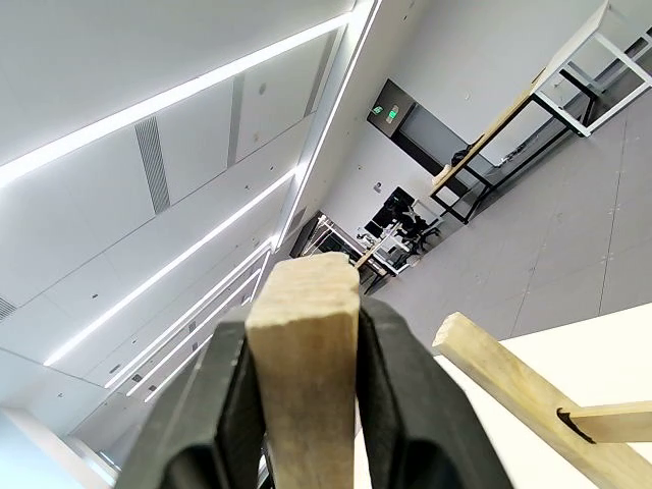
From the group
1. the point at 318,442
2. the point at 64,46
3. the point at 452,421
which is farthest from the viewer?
the point at 64,46

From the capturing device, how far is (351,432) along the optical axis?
8.1cm

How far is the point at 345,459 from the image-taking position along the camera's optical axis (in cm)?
8.5

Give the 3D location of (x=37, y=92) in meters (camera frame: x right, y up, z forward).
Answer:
(-1.344, 0.837, 1.431)

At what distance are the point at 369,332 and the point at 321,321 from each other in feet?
0.042

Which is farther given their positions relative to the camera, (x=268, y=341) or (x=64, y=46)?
(x=64, y=46)

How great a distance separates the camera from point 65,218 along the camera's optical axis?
6.562ft

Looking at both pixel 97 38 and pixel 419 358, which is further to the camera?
pixel 97 38

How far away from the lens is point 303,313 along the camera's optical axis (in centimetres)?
7.1

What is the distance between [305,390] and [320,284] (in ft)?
0.089

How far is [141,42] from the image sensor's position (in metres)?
1.657

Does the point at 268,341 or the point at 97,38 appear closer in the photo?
the point at 268,341

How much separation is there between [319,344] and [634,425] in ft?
0.634

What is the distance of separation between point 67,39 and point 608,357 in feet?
7.159

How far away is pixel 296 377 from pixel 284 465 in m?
0.030

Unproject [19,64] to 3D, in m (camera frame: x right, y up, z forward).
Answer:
(-1.322, 0.897, 1.308)

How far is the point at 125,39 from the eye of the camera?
1.592 m

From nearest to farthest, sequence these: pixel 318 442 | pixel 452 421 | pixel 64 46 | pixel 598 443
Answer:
pixel 452 421, pixel 318 442, pixel 598 443, pixel 64 46

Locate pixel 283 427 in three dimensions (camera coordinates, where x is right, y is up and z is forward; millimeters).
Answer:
(-10, -41, 81)

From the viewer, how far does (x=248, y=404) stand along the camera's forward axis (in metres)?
0.070

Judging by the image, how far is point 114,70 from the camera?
5.396 ft

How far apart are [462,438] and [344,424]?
33 millimetres

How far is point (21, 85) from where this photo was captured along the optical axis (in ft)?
4.472
